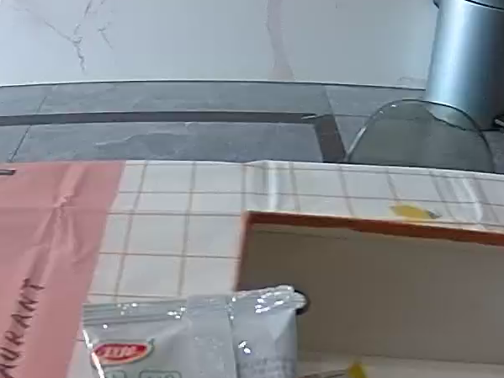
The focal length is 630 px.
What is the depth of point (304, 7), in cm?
161.9
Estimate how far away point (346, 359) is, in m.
0.429
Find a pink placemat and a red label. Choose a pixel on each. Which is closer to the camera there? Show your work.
Pink placemat: at (10, 245), depth ≈ 53.4 cm
Red label: at (113, 351), depth ≈ 15.6 cm
Comparison: 15.6 < 53.4
Answer: red label
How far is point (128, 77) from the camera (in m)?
1.760
